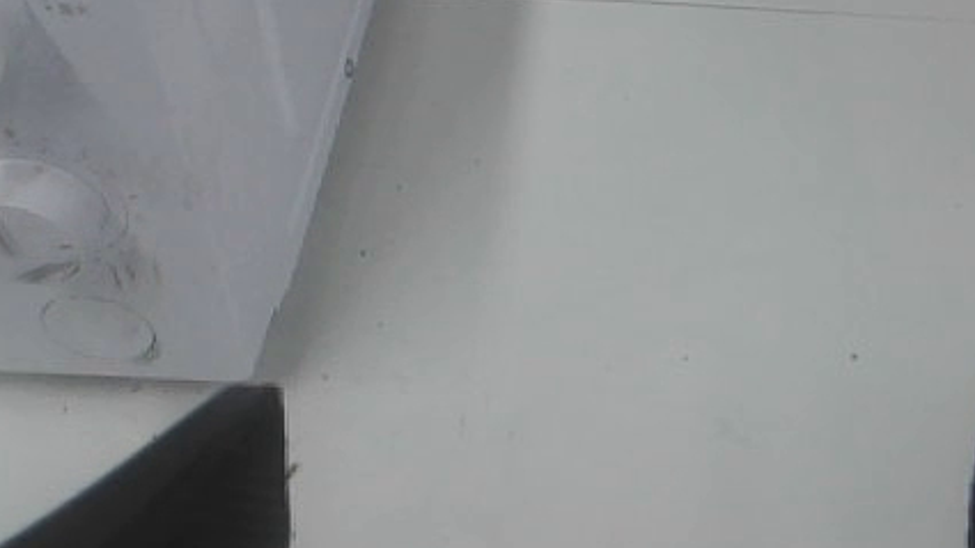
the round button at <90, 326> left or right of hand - Left.
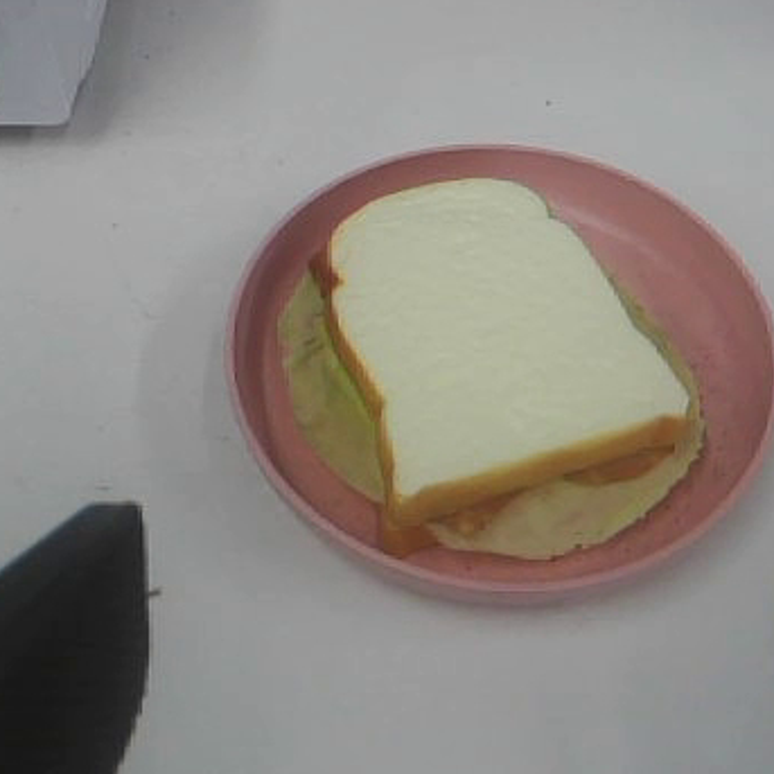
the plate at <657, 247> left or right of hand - Right.
